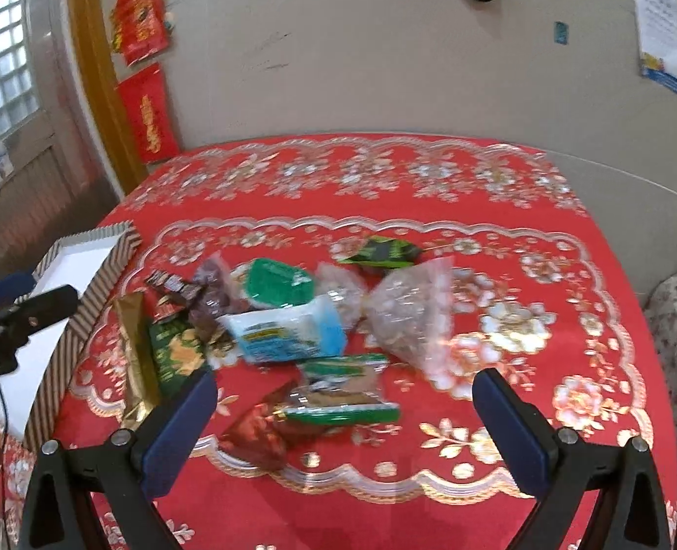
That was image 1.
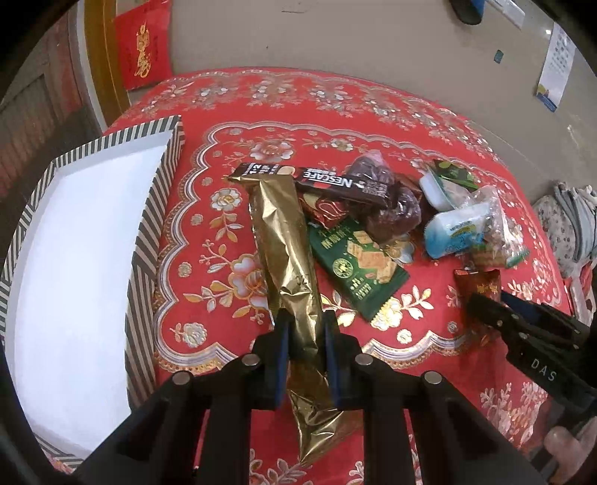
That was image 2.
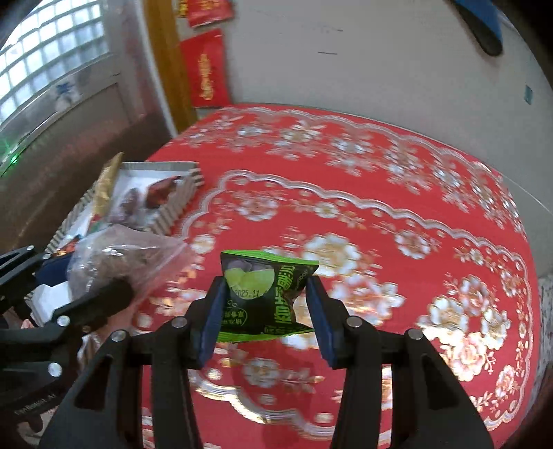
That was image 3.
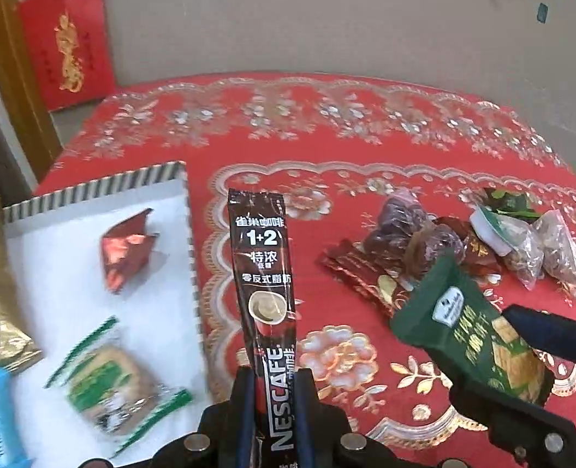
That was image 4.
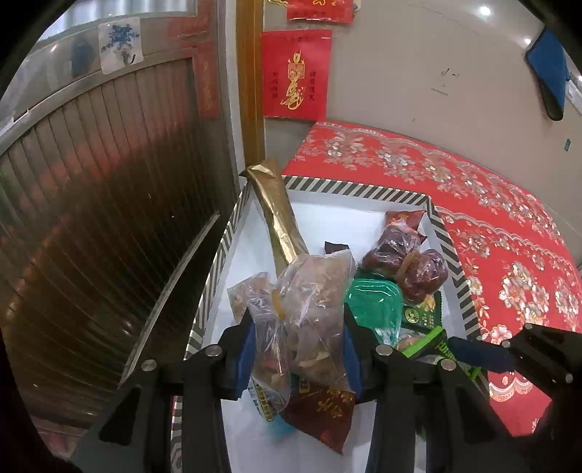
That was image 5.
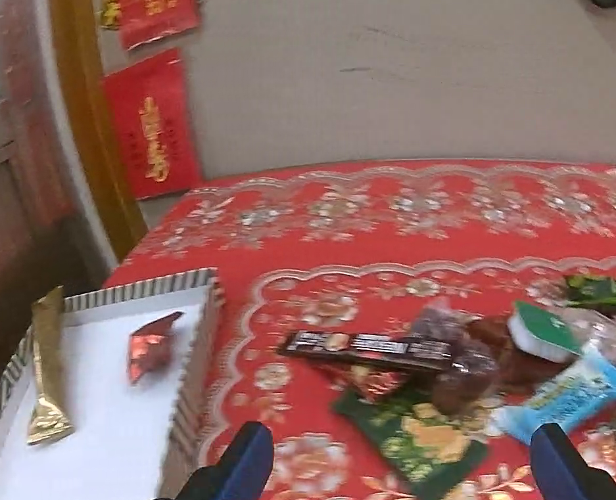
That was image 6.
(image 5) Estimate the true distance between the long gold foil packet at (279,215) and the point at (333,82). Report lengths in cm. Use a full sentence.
The long gold foil packet at (279,215) and the point at (333,82) are 47.6 cm apart.
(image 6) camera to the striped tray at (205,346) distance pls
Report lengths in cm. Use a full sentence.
As far as I can tell, the striped tray at (205,346) is 30.9 cm from the camera.
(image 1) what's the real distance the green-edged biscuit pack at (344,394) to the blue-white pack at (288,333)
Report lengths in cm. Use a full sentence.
The vector from the green-edged biscuit pack at (344,394) to the blue-white pack at (288,333) has a length of 6.0 cm.
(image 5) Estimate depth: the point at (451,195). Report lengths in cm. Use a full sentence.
From the lens, the point at (451,195) is about 31.6 cm away.
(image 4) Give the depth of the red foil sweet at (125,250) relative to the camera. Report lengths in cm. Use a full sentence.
As far as I can tell, the red foil sweet at (125,250) is 21.3 cm from the camera.
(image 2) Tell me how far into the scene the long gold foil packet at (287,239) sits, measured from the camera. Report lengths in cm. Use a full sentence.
Looking through the camera, the long gold foil packet at (287,239) is about 11.6 cm away.
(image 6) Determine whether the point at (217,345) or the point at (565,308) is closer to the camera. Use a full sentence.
In the comparison between the point at (217,345) and the point at (565,308), the closer to the camera is the point at (565,308).
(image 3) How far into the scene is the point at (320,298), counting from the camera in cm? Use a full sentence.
In camera coordinates, the point at (320,298) has a depth of 9.6 cm.
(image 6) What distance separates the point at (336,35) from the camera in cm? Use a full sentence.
Seen from the camera, the point at (336,35) lies at a depth of 57.2 cm.
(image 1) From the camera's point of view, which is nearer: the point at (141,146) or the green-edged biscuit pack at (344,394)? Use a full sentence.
Comparing how far the point at (141,146) and the green-edged biscuit pack at (344,394) are from the camera, the nearer is the green-edged biscuit pack at (344,394).
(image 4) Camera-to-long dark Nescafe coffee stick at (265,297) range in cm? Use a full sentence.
The depth at the long dark Nescafe coffee stick at (265,297) is 13.1 cm.
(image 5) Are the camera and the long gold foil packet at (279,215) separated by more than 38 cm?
no
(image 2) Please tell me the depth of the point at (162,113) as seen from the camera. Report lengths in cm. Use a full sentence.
The depth at the point at (162,113) is 25.6 cm.
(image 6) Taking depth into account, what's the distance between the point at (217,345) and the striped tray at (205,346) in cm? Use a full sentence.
The real-world distance between the point at (217,345) and the striped tray at (205,346) is approximately 2.5 cm.
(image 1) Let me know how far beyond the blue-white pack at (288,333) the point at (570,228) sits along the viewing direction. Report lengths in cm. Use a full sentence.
The depth of the point at (570,228) minus the depth of the blue-white pack at (288,333) comes out to 10.4 cm.
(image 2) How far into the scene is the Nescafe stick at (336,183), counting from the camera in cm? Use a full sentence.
The z-distance from the camera to the Nescafe stick at (336,183) is 16.6 cm.
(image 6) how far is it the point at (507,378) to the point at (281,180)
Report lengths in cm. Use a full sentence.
A string stretched from the point at (507,378) to the point at (281,180) would measure 48.3 cm.
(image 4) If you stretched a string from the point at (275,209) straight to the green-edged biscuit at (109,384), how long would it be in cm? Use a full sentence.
The distance separating the point at (275,209) and the green-edged biscuit at (109,384) is roughly 13.3 cm.
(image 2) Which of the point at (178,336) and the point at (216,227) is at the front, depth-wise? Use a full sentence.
Between the point at (178,336) and the point at (216,227), the one more in the foreground is the point at (178,336).
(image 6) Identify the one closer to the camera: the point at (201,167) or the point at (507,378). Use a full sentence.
From the camera's viewpoint, the closer of the point at (201,167) and the point at (507,378) is the point at (507,378).
